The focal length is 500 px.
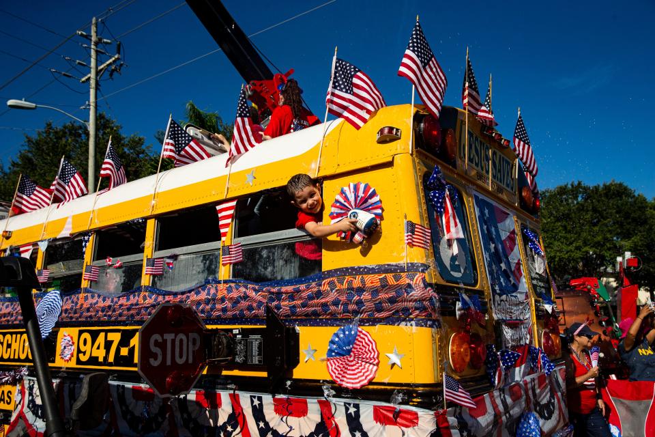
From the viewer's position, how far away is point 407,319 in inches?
108

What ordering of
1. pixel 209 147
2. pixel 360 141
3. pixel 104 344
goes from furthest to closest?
pixel 209 147 > pixel 104 344 > pixel 360 141

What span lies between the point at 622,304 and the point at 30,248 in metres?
11.8

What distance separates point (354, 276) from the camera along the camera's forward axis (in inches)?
118

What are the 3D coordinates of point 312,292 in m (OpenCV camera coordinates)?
(-0.09, 0.46, 3.11)

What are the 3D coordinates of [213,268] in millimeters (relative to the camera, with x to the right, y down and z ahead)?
(-855, 372, 3795)

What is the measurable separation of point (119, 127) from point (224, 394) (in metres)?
20.4

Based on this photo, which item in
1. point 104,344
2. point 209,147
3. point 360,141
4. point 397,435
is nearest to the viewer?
point 397,435

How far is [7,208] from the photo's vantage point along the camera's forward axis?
7.98 metres

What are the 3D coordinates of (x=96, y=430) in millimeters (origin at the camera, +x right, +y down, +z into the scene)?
(-1880, 1724, 4102)

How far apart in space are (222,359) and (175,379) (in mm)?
409

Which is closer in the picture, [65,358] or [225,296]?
[225,296]

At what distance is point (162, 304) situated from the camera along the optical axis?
2.88 m

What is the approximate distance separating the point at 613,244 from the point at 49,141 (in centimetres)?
3168

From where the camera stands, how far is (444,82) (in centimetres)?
353

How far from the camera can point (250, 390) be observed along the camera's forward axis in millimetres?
3279

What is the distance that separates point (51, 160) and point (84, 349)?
1901 centimetres

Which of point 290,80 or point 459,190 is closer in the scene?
point 459,190

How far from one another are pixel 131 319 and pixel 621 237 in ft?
116

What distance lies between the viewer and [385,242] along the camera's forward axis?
9.68 ft

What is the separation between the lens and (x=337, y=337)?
2.93m

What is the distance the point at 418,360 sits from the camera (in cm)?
267

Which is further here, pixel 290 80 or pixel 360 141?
pixel 290 80
